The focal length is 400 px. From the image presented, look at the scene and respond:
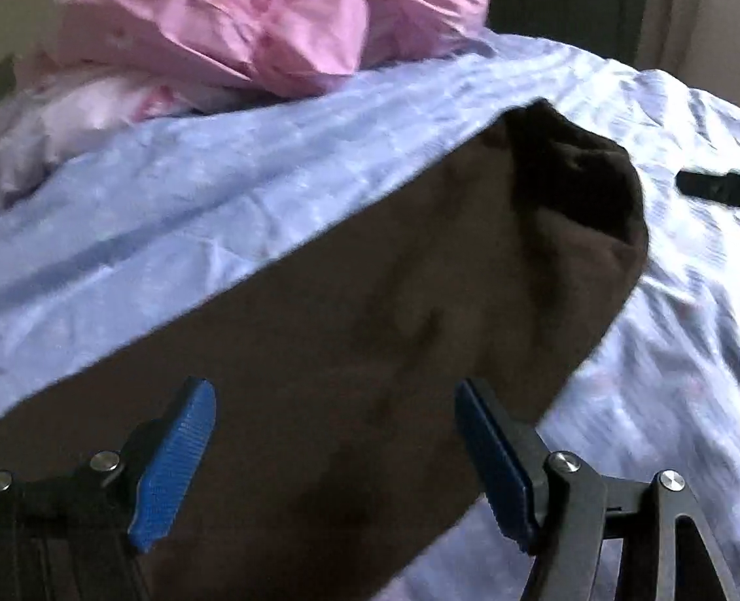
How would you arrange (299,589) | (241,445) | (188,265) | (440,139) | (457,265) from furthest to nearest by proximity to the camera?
(440,139)
(188,265)
(457,265)
(241,445)
(299,589)

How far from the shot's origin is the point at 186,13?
1.340ft

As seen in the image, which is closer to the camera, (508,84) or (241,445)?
(241,445)

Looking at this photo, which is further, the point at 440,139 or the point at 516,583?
the point at 440,139

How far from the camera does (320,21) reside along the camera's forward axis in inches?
19.28

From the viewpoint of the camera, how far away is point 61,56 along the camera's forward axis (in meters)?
0.436

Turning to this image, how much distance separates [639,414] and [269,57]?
57.6 centimetres

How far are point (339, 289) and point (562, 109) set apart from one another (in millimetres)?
403

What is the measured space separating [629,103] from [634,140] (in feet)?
0.419

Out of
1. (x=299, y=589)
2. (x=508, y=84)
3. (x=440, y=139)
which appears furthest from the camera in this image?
(x=508, y=84)

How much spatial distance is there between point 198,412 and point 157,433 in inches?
0.75

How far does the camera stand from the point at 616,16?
100.7 centimetres

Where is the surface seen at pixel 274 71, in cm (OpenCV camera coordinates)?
(-12.6, -31.3, 47.8)

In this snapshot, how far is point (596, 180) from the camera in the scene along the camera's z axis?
234mm

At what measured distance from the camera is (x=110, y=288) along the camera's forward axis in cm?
30.8

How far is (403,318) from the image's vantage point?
22.3 centimetres

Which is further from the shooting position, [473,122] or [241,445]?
[473,122]

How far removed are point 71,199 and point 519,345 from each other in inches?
19.27

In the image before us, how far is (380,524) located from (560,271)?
17.3 centimetres

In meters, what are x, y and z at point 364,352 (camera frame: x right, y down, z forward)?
(-0.003, 0.028, 0.214)

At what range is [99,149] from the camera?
1.421 ft

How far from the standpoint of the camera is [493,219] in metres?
0.261

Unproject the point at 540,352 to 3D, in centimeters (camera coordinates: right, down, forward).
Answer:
(9.2, 2.8, 20.3)
